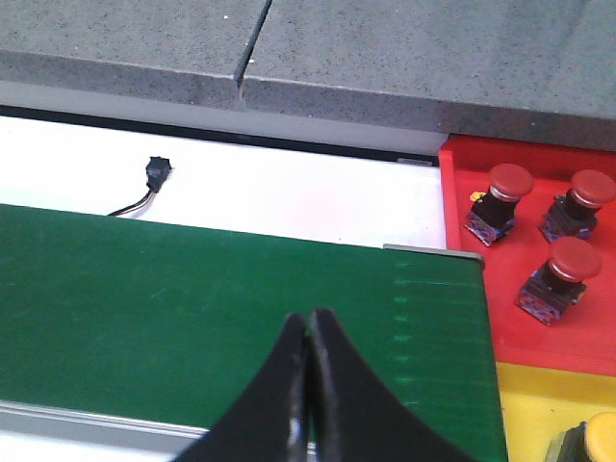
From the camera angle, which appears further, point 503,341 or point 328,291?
point 503,341

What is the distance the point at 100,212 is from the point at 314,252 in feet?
0.78

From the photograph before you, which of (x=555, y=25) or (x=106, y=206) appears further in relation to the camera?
(x=555, y=25)

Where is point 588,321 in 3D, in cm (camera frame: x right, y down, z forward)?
(24.2, 8.7, 40.9)

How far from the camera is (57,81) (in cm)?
49.6

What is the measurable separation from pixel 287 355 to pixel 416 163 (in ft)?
1.54

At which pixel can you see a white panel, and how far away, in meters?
[288,197], 0.494 meters

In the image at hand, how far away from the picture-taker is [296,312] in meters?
0.33

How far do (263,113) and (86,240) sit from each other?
0.22 m

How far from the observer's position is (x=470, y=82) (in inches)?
18.54

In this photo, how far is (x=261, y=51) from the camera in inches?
19.31

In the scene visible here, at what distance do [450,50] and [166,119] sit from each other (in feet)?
1.05

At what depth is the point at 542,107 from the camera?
0.45 m

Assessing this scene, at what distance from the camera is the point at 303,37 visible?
0.51 meters

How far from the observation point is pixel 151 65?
46.6 cm

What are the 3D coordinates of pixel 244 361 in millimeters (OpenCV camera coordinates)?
(-39, 92, 310)

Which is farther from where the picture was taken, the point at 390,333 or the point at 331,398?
the point at 390,333

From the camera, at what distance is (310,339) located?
9.7 cm
